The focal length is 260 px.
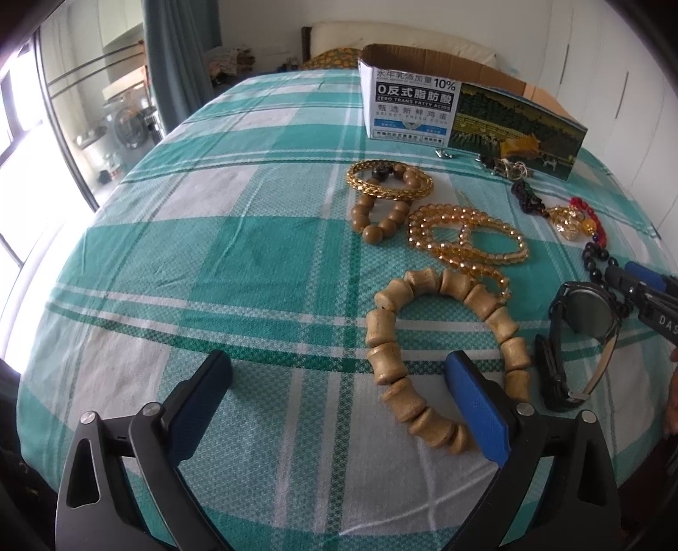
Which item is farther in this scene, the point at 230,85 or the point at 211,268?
the point at 230,85

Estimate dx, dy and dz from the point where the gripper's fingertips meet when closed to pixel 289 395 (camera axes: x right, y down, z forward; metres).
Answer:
(-0.020, 0.015, -0.025)

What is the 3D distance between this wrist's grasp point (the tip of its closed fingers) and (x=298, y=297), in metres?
0.03

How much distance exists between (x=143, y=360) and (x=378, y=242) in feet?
0.50

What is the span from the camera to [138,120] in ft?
4.24

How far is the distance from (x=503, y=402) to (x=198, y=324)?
0.14 m

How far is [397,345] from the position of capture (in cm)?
10.9

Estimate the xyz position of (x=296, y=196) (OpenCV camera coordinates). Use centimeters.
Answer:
(-2.9, -6.2, 18.5)

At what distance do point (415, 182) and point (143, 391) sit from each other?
22.2cm

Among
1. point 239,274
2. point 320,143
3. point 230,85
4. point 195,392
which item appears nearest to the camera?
point 195,392

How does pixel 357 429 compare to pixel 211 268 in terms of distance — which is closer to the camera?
pixel 357 429

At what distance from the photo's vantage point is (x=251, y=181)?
0.20 meters

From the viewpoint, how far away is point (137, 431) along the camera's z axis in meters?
0.05

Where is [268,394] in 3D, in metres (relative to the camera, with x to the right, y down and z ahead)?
(-0.030, 0.050, 0.105)

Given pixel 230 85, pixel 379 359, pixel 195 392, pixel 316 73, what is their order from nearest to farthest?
pixel 195 392 → pixel 379 359 → pixel 316 73 → pixel 230 85

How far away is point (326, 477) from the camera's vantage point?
8.4 cm

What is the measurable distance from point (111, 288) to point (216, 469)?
146mm

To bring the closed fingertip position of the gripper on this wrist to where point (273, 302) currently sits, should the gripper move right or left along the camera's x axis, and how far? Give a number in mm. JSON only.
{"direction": "left", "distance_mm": 33}

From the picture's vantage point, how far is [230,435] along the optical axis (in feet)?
0.30

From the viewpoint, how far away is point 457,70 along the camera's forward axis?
28.8 centimetres

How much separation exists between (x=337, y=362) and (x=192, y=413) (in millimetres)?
66

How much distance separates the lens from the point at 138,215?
0.604 feet

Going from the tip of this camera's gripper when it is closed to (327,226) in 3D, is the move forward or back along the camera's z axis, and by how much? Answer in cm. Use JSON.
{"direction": "forward", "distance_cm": 3.5}

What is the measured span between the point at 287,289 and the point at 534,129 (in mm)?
302

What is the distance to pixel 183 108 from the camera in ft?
3.87

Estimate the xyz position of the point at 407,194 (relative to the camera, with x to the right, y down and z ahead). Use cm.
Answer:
(4.8, -5.8, 16.5)

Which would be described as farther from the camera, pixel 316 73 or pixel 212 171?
pixel 316 73
